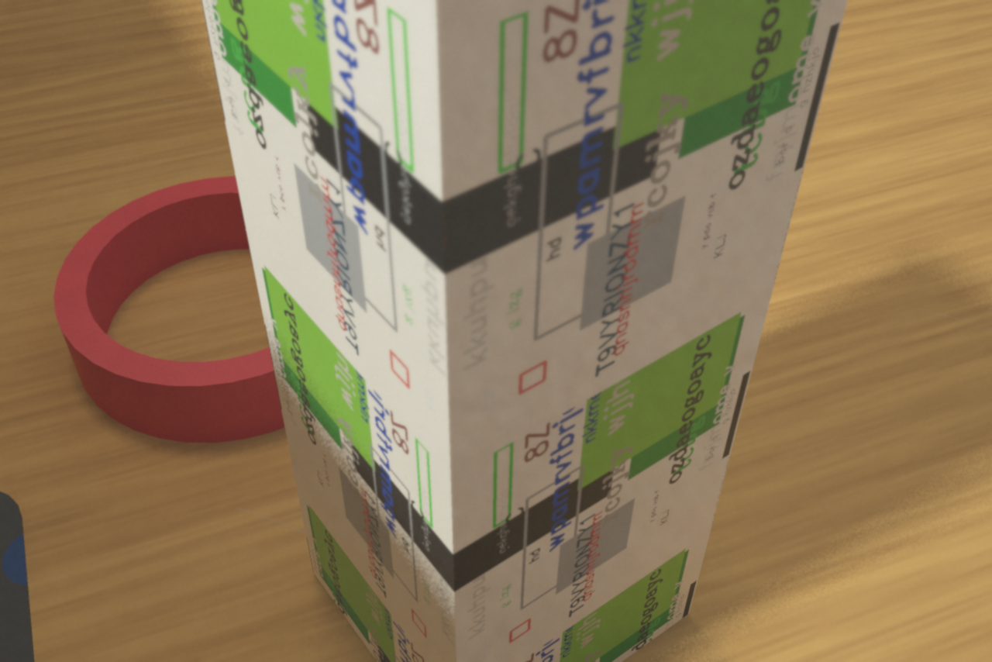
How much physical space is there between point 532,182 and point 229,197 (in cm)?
23.8

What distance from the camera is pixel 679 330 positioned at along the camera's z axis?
0.594 feet

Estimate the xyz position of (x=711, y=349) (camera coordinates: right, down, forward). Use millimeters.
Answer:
(38, 3, 193)

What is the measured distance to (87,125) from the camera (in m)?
0.420

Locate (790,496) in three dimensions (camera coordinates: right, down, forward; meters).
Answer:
(0.081, 0.045, 0.298)

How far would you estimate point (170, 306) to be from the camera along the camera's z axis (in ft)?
1.144

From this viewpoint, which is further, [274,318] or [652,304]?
[274,318]

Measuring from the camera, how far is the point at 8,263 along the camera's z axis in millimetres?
362

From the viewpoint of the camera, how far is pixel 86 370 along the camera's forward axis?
306 mm

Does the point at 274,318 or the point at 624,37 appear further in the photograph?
the point at 274,318

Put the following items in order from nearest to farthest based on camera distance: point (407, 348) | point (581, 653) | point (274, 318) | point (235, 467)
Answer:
1. point (407, 348)
2. point (274, 318)
3. point (581, 653)
4. point (235, 467)

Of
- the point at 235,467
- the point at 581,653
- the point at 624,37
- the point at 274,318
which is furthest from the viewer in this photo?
the point at 235,467

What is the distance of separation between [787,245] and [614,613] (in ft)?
0.586

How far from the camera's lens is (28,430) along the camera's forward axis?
31.1 cm

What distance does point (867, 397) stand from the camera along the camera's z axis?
12.75 inches

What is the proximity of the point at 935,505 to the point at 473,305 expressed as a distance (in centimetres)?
20.3

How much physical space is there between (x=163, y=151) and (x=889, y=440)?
27.6 centimetres

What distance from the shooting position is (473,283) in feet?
0.459

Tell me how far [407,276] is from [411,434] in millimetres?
35

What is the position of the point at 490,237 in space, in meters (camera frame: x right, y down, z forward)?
(-0.001, -0.012, 0.137)

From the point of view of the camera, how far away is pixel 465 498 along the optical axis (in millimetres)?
171

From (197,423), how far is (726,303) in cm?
17.3
